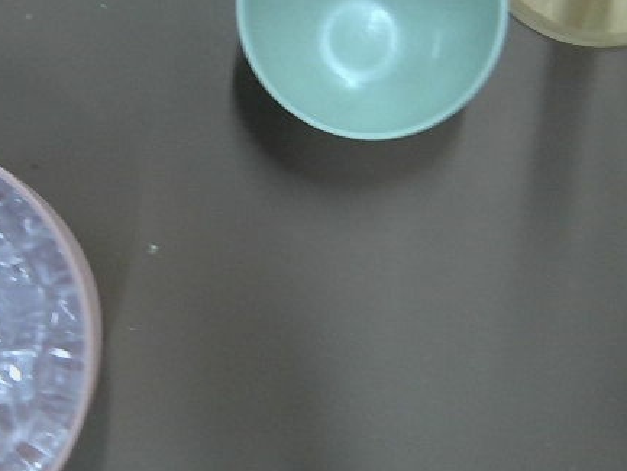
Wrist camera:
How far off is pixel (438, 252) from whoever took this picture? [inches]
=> 15.3 inches.
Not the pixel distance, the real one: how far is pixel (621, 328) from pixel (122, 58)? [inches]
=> 12.9 inches.
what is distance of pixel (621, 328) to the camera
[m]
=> 0.389 meters.
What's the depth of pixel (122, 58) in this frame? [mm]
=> 389 millimeters.
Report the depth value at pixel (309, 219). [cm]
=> 39.0 centimeters.
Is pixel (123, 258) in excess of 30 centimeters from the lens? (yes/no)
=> Yes.
